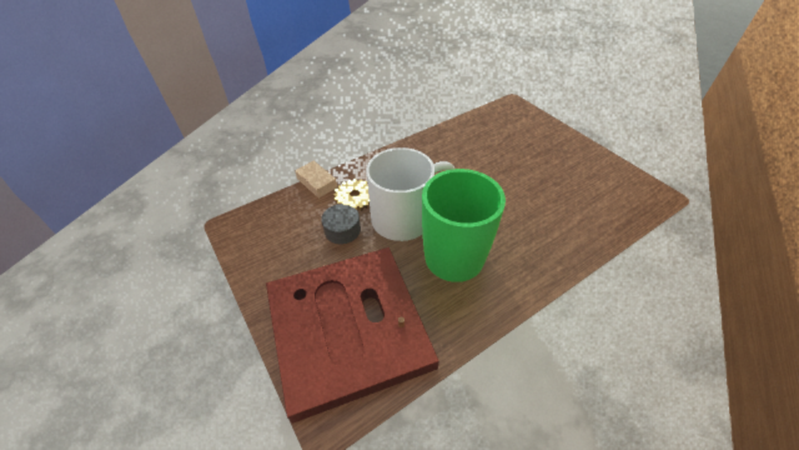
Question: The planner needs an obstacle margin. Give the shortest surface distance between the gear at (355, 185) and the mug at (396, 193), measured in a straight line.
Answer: approximately 0.6 centimeters

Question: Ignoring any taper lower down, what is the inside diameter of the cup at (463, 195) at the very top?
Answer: approximately 7.3 centimeters

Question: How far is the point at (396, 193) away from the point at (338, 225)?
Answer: approximately 9.0 centimeters

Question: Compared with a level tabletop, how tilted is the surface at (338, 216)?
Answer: approximately 0 deg

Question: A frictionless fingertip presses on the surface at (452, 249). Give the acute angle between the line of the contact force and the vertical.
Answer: approximately 87 deg

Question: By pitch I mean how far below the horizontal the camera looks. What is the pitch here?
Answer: approximately 49 deg

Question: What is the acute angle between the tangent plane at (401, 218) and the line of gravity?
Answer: approximately 0 deg

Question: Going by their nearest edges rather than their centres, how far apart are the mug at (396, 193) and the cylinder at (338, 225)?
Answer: approximately 1.5 centimeters

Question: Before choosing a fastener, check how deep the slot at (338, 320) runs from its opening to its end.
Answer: approximately 0.5 centimeters

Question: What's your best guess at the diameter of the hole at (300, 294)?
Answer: approximately 1.4 centimeters

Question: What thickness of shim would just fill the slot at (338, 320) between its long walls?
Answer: approximately 3.3 centimeters

